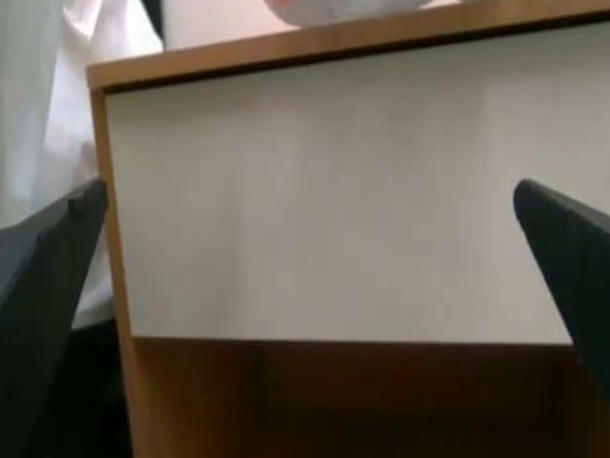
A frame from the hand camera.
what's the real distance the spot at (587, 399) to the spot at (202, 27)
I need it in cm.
55cm
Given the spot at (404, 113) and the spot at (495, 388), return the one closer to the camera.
the spot at (404, 113)
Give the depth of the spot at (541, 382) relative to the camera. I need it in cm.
64cm
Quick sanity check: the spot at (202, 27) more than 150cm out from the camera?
no
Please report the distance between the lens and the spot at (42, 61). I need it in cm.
22cm
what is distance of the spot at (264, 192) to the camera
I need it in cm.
34cm
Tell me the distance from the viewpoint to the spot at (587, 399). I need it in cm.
48cm
